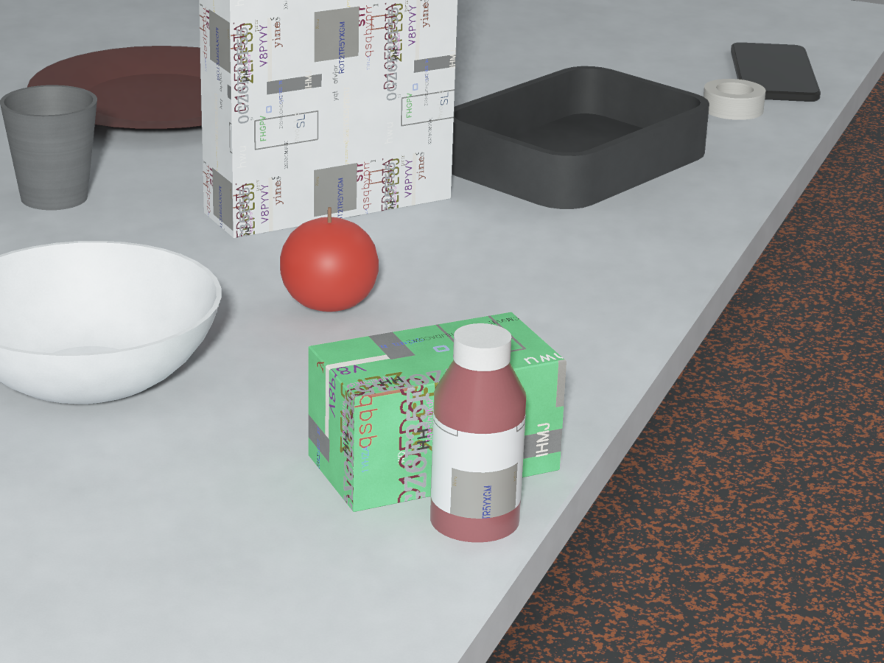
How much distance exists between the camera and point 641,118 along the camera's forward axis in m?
1.653

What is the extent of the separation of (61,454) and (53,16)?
861mm

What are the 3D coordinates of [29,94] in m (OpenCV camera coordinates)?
(-0.305, -0.175, 1.477)

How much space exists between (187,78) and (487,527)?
785 millimetres

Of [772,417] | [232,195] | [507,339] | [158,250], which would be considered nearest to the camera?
[507,339]

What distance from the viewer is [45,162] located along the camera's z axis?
1.442 meters

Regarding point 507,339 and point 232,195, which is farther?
point 232,195

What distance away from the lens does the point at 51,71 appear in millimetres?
1709

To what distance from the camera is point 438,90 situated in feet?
4.800

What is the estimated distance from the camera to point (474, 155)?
1.531 metres

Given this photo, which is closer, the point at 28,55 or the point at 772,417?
the point at 28,55

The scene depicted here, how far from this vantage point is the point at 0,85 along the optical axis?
67.47 inches

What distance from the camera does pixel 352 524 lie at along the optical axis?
1077mm

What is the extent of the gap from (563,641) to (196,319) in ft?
3.266

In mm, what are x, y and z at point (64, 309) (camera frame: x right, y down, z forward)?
(-240, -14, 1268)

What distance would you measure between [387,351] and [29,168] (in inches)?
17.75

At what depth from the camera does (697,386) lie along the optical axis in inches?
105.46
